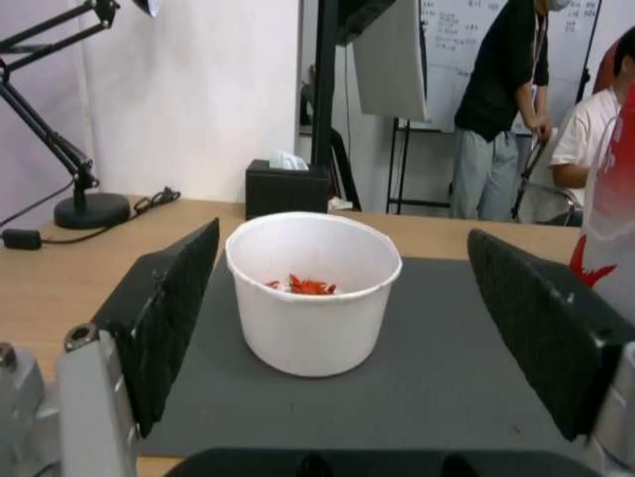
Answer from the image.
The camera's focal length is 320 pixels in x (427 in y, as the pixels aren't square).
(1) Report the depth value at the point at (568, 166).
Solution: Roughly 71.7 inches.
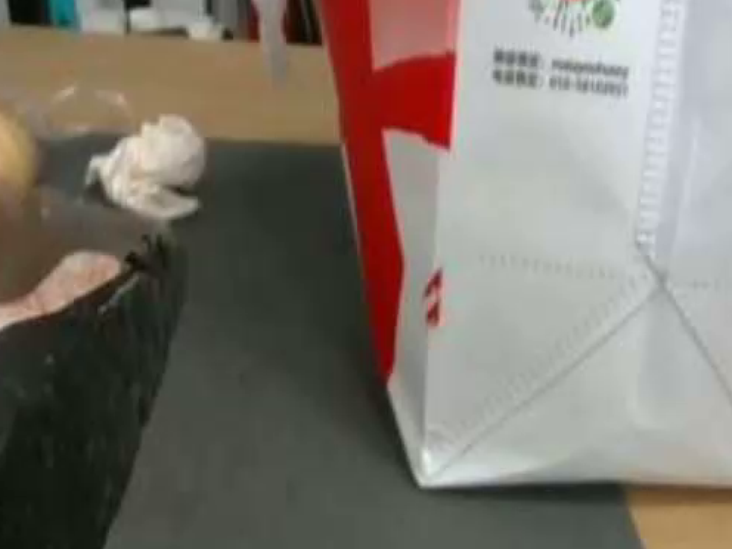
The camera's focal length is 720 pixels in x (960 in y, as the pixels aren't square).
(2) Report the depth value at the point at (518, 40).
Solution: Roughly 11.5 inches.
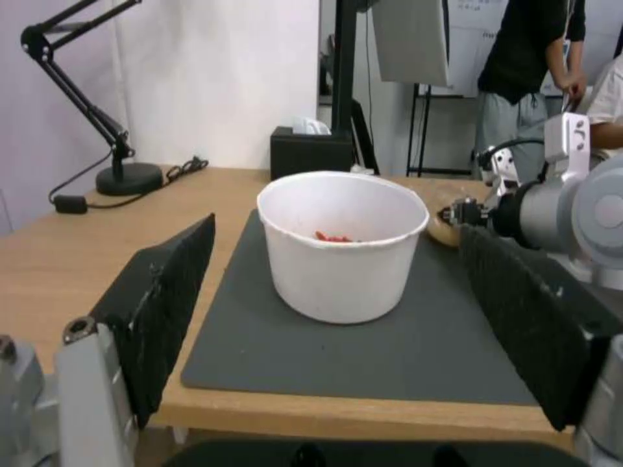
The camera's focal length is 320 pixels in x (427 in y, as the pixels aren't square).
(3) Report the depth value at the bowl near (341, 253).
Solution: Roughly 13.2 inches.
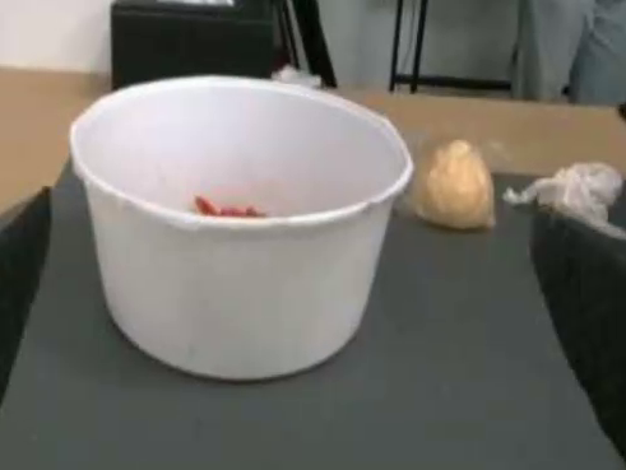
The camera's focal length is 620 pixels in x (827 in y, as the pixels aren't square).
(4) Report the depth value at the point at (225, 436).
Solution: Roughly 13.7 inches.
